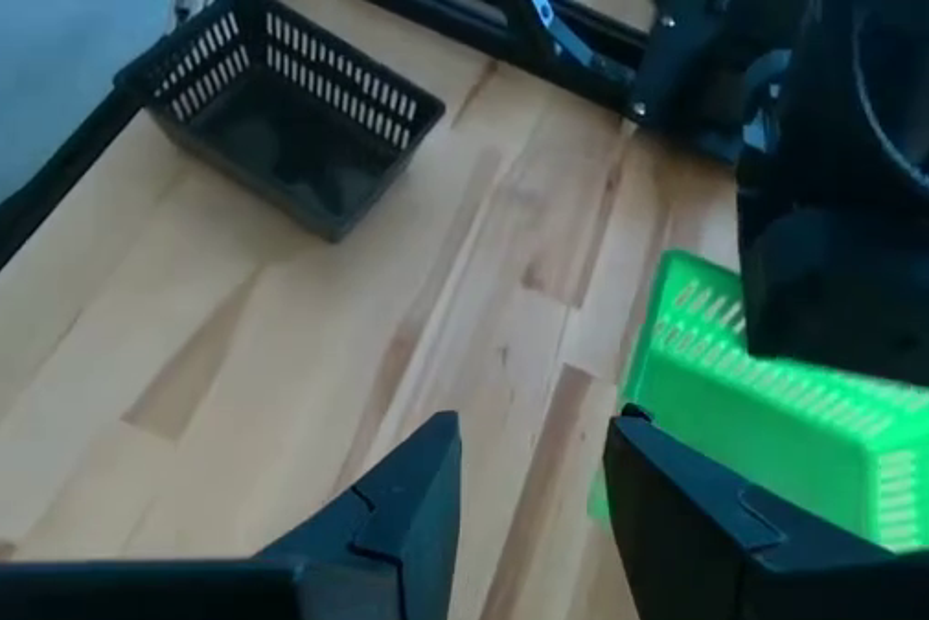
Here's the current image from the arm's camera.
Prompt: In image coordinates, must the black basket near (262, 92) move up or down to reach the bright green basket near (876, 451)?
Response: down

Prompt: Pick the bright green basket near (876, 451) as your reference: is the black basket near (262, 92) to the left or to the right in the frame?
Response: left

